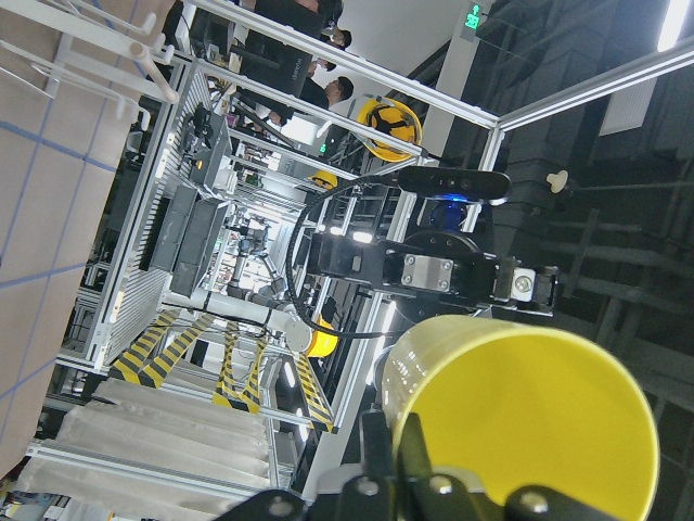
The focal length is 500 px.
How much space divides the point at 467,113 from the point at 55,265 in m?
1.051

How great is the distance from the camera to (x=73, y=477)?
203.7cm

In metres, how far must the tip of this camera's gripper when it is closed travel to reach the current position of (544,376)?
0.062

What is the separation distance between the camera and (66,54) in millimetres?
740

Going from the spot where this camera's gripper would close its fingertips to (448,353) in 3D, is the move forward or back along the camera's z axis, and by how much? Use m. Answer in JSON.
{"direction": "back", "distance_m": 0.021}

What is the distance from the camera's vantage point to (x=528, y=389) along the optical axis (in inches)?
7.38

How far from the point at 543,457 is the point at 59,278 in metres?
1.128

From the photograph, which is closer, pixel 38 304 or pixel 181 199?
pixel 38 304

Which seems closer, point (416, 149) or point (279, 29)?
point (279, 29)

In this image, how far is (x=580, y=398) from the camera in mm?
164

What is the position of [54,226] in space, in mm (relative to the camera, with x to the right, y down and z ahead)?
(-558, -69, 948)

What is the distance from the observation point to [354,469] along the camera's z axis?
0.128 m

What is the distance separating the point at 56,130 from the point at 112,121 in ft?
0.886

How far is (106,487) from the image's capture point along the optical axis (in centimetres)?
207.4

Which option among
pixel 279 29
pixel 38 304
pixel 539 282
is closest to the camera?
pixel 539 282

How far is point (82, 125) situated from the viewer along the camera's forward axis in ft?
3.046

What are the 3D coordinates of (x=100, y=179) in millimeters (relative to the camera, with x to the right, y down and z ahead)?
(-563, -187, 1133)

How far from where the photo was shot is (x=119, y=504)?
2.094m

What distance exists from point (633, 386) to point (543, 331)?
2.9cm

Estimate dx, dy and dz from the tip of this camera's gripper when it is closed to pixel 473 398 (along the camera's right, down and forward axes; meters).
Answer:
(0.037, -0.003, 0.042)

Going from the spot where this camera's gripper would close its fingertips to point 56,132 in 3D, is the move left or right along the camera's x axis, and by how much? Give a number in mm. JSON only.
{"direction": "left", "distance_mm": 495}

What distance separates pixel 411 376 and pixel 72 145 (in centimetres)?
95.2

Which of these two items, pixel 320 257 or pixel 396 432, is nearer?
pixel 396 432

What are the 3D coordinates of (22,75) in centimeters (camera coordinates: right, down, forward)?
(-43.2, -24.7, 65.9)

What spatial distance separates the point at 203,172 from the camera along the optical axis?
231.4cm

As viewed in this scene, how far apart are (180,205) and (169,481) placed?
3.471 ft

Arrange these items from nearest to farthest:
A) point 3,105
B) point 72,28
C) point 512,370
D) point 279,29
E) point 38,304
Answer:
1. point 512,370
2. point 72,28
3. point 3,105
4. point 38,304
5. point 279,29
